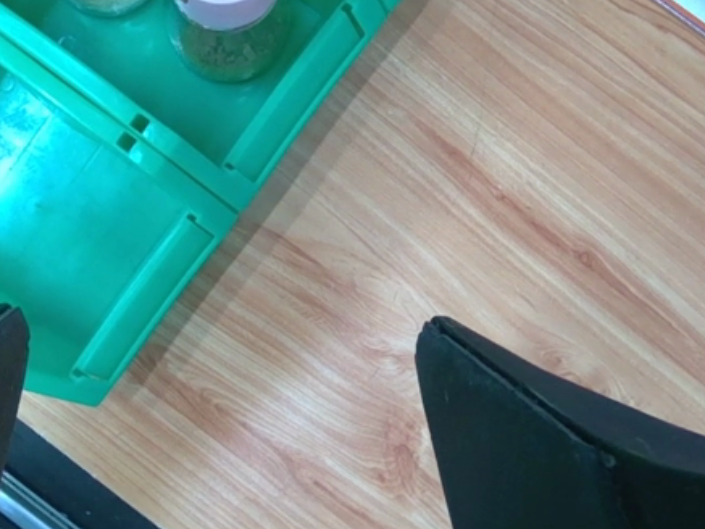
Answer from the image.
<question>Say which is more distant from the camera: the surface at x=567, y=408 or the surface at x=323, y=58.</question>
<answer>The surface at x=323, y=58</answer>
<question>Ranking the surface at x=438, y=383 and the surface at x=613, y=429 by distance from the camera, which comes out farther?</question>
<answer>The surface at x=438, y=383</answer>
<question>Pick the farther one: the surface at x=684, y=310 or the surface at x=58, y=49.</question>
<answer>The surface at x=684, y=310</answer>
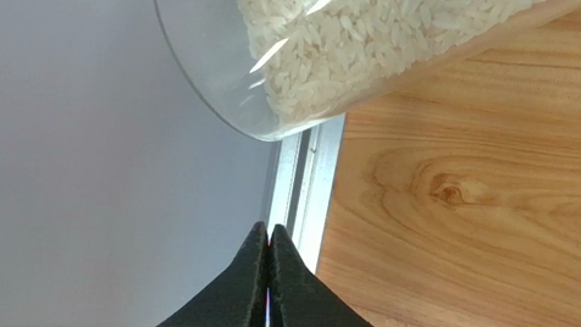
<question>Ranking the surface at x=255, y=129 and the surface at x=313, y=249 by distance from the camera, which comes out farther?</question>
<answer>The surface at x=313, y=249</answer>
